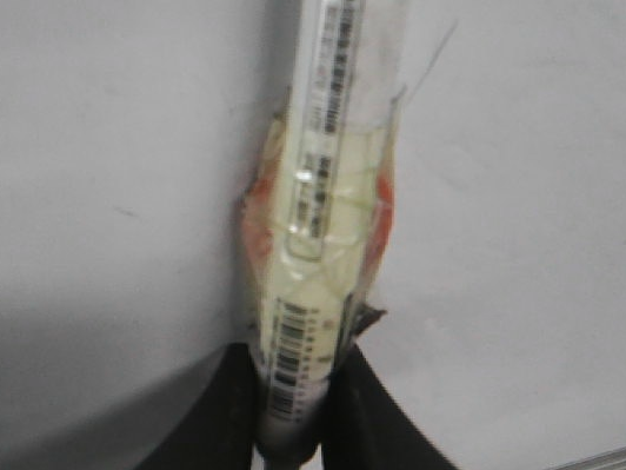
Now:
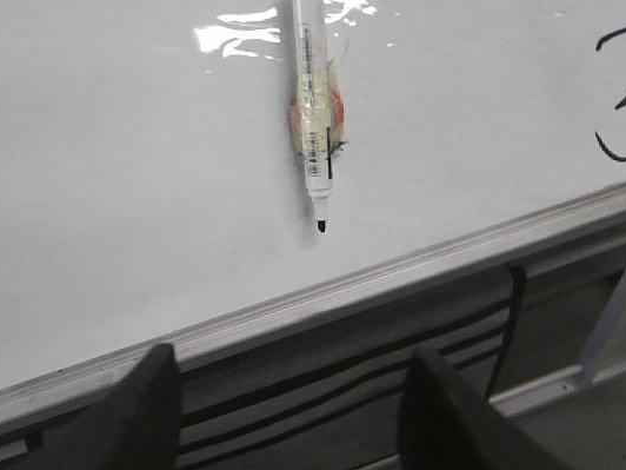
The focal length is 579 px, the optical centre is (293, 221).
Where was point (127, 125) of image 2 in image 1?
out of view
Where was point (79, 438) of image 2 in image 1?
on the gripper
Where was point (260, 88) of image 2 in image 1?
[172, 131]
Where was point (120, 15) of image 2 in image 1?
out of view
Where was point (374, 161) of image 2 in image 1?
[428, 329]
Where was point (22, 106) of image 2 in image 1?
out of view
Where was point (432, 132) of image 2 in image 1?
[568, 279]
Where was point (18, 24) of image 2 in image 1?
out of view
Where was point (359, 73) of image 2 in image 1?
[449, 126]
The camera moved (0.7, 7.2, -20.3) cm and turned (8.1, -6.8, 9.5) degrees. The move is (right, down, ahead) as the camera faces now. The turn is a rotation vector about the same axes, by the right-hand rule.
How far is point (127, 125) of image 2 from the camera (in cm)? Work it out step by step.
Same point in image 1: out of view, so can't triangulate
Depth ≈ 30.0 cm
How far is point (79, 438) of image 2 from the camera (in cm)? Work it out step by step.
Same point in image 1: it moves with the camera, so can't triangulate
Depth ≈ 7.8 cm
